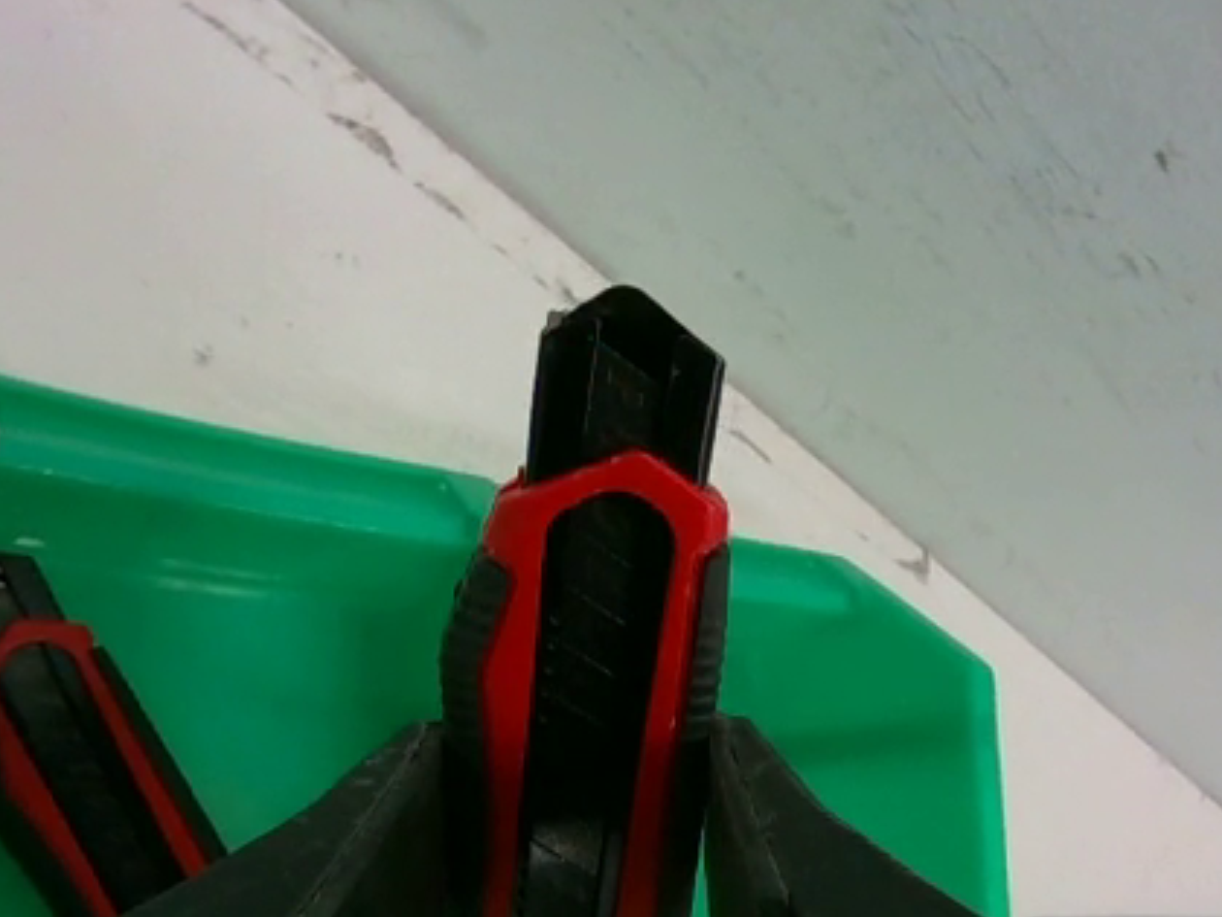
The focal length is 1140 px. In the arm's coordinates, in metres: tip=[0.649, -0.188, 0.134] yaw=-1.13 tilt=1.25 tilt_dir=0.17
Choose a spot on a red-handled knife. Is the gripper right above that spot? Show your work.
Red-handled knife: pixel (571, 866)
Spot straight below the gripper: (574, 743)
Error right in the picture ≈ -0.009 m
Error up in the picture ≈ -0.017 m
Picture right, in the arm's axes = (cos(yaw), sin(yaw)) = (cos(-1.13), sin(-1.13)) = (0.427, -0.904)
Picture up, in the arm's axes = (-sin(yaw), cos(yaw)) = (0.904, 0.427)
Move = error right * picture right + error up * picture up = -0.009 * (0.427, -0.904) + (-0.017) * (0.904, 0.427) = (-0.019, 0.001) m
Goal = tip + move = (0.649, -0.188) + (-0.019, 0.001) = (0.630, -0.187) m
Length of the move = sqrt((-0.019)^2 + 0.001^2) = 0.019 m
Lined up (within 0.02 m)? 0.019 < 0.02, so yes
